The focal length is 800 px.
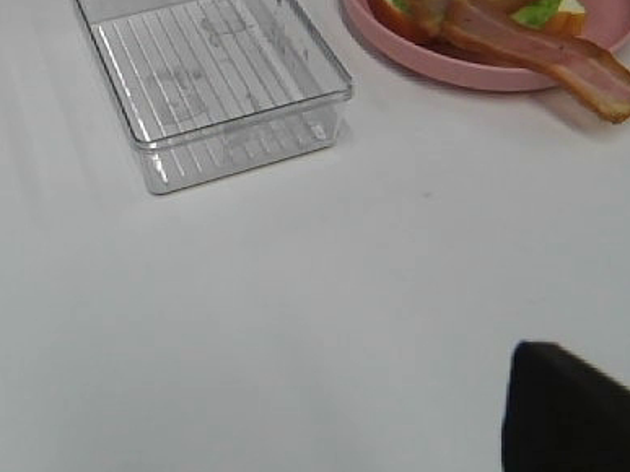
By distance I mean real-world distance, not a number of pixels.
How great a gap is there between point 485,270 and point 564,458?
0.346 m

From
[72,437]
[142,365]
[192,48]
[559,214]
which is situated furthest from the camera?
[192,48]

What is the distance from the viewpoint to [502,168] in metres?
0.497

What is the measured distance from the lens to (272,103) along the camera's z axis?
0.519 metres

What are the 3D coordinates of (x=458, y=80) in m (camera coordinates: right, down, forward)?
(0.091, -0.100, 0.525)

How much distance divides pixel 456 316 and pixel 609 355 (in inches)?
2.93

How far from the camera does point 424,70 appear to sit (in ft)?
1.742

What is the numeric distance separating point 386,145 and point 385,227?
6.5 centimetres

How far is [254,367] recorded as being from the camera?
400mm

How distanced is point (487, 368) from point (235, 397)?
0.410 ft

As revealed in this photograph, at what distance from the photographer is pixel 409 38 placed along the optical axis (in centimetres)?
55.1

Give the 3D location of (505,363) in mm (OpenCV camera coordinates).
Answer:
(93, 62, 414)

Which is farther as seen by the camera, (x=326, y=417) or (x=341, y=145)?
(x=341, y=145)

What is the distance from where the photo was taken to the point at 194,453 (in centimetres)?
37.1

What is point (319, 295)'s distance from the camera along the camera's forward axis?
43.0 centimetres

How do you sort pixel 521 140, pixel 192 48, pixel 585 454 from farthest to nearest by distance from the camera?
pixel 192 48, pixel 521 140, pixel 585 454

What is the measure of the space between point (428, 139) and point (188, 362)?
0.696ft

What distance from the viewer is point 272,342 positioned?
1.344 ft

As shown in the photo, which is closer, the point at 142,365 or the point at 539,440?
the point at 539,440

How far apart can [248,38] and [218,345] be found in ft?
0.812

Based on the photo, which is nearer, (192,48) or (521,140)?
(521,140)

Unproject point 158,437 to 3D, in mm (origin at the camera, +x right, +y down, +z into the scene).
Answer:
(-73, 93, 373)

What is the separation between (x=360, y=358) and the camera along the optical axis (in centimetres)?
40.8
